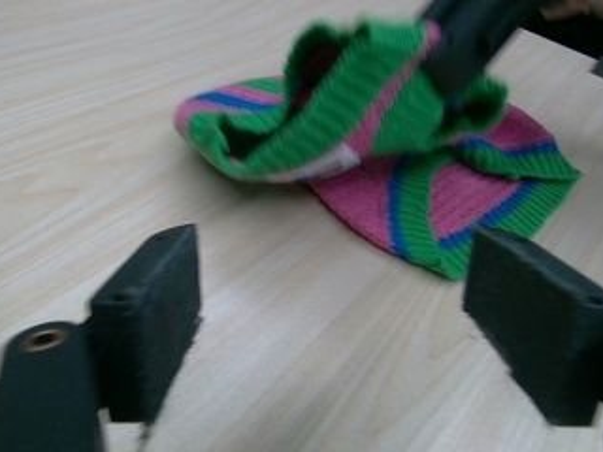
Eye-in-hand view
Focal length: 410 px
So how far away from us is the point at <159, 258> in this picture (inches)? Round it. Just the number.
3
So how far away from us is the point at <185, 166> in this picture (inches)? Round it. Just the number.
9
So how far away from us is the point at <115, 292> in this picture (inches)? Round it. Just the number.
3
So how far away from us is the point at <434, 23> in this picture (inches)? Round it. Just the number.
6
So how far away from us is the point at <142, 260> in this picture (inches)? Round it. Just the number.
3
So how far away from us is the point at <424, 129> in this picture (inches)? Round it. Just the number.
8
